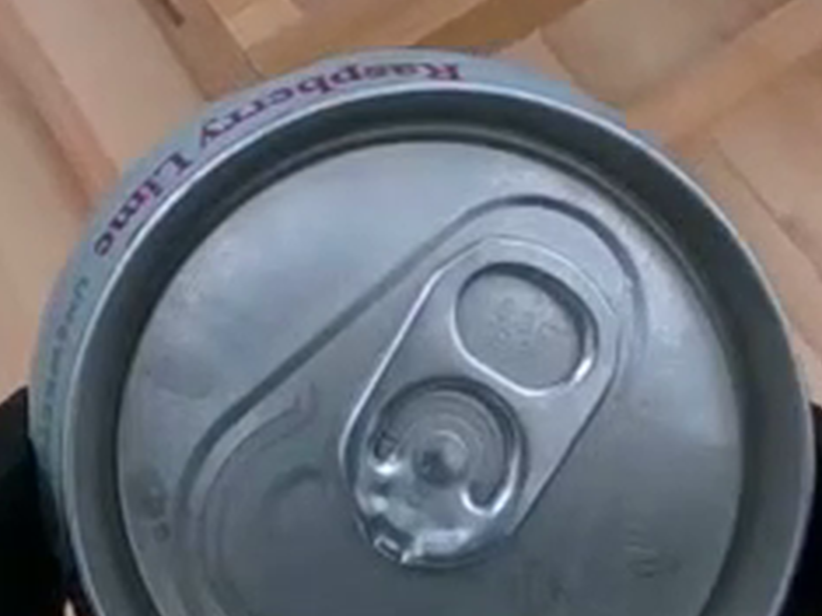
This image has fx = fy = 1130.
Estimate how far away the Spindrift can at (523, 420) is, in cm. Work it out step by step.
Actual span ≈ 5.9 cm
Edge pixels: (60, 542), (788, 352)
Span in the image = √((788 - 60)² + (542 - 352)²) = 752 px
Distance from the camera = focal length · actual span / span in the image = 1130 · 5.9 / 752 = 8.9 cm
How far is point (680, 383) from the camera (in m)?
0.091
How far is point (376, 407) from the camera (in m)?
0.089
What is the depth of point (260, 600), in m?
0.088
